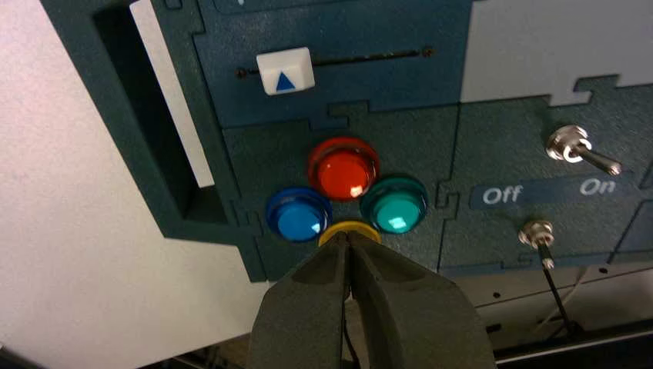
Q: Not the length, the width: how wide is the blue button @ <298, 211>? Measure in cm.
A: 3.1 cm
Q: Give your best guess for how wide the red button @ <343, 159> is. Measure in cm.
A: 3.1 cm
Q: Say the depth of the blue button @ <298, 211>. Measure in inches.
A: 6.2 in
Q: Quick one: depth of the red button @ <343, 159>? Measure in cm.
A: 14.3 cm
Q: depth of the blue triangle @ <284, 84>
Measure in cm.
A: 11.5 cm
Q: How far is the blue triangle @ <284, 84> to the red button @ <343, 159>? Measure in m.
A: 0.042 m
